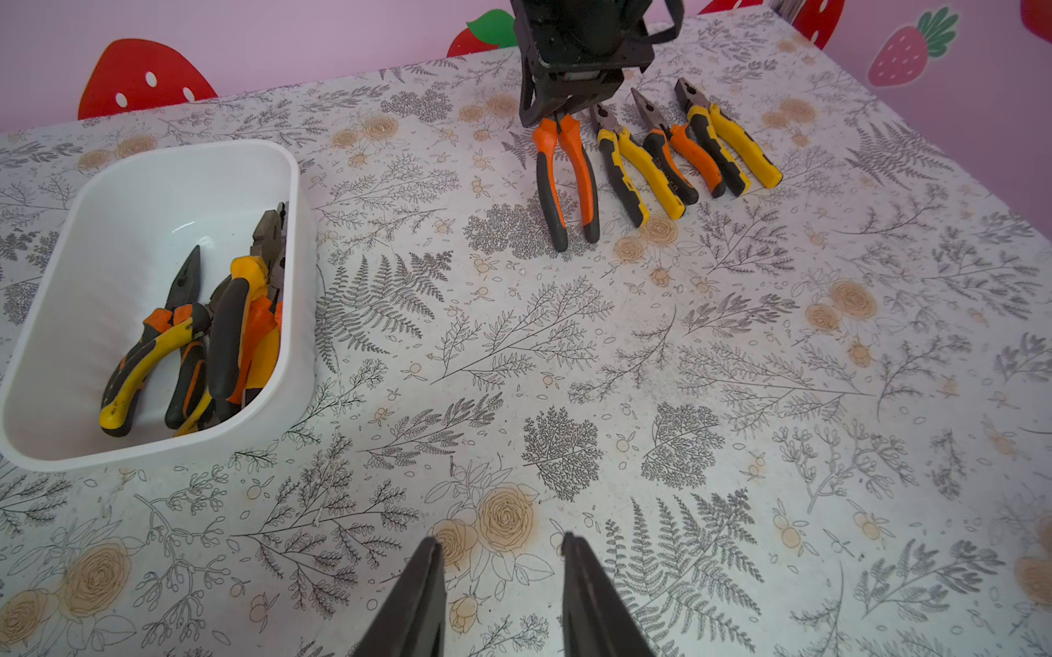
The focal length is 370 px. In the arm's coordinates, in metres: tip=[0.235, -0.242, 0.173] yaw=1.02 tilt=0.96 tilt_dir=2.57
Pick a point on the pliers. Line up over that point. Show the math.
Pliers: pixel (556, 131)
Going straight down, the gripper lands at: (507, 550)
Offset right in the picture ≈ 0.039 m
Offset up in the picture ≈ 0.288 m
Picture right, in the arm's axes = (cos(yaw), sin(yaw)) = (cos(1.02), sin(1.02)) = (0.523, 0.852)
Picture up, in the arm's axes = (-sin(yaw), cos(yaw)) = (-0.852, 0.523)
Move = offset right × picture right + offset up × picture up = 0.039 × (0.523, 0.852) + 0.288 × (-0.852, 0.523) = (-0.225, 0.184) m
Goal = tip + move = (0.235, -0.242) + (-0.225, 0.184) = (0.010, -0.058) m
Length of the move = √((-0.225)² + 0.184²) = 0.291 m
Lined up before the move (within 0.02 m)? 0.291 ≥ 0.02, so no
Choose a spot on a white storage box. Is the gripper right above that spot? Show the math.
White storage box: pixel (173, 199)
Going straight down, the gripper lands at: (507, 550)
Offset right in the picture ≈ -0.285 m
Offset up in the picture ≈ 0.248 m
Picture right, in the arm's axes = (cos(yaw), sin(yaw)) = (cos(1.02), sin(1.02)) = (0.523, 0.852)
Picture up, in the arm's axes = (-sin(yaw), cos(yaw)) = (-0.852, 0.523)
Move = offset right × picture right + offset up × picture up = -0.285 × (0.523, 0.852) + 0.248 × (-0.852, 0.523) = (-0.360, -0.113) m
Goal = tip + move = (0.235, -0.242) + (-0.360, -0.113) = (-0.125, -0.355) m
Length of the move = √((-0.360)² + (-0.113)²) = 0.377 m
Lined up (within 0.02 m)? 0.377 ≥ 0.02, so no
